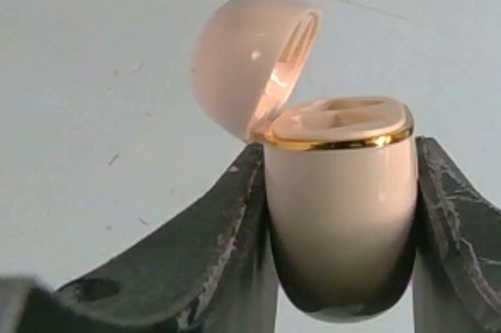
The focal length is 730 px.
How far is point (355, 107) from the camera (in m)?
0.11
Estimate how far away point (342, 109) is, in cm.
11.3
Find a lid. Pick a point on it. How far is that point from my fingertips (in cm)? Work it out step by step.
Where the fingertips would meet: pixel (350, 154), depth ≈ 14.9 cm
Lid: pixel (260, 33), depth ≈ 11.2 cm
Forward = object depth - fingertip depth = 11.2 - 14.9 = -3.7 cm
Right of the fingertips ≈ -1.3 cm
Down from the fingertips ≈ -2.3 cm
Distance = sqrt(forward^2 + right^2 + down^2) = sqrt((-3.7)^2 + (-1.3)^2 + (-2.3)^2) = 4.5 cm
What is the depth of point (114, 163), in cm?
39.5
